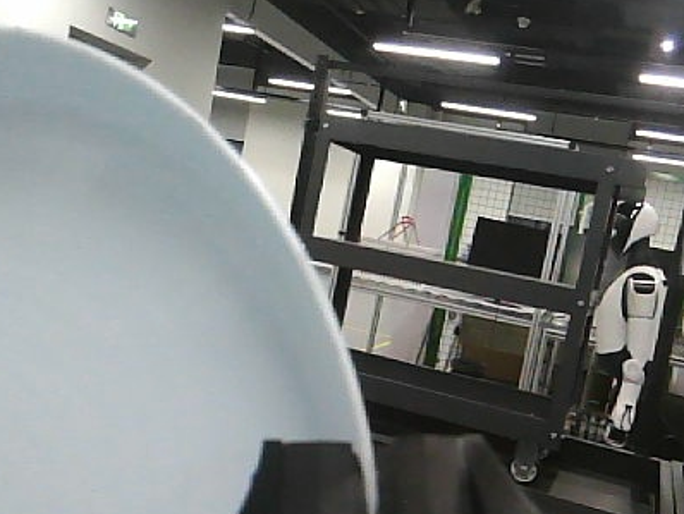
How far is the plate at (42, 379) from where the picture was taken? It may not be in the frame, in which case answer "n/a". 16 centimetres
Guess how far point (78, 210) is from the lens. 17 centimetres
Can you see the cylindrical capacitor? No
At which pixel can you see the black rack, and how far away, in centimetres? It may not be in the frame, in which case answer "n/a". (452, 275), 183 centimetres
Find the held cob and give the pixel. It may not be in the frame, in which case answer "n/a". n/a
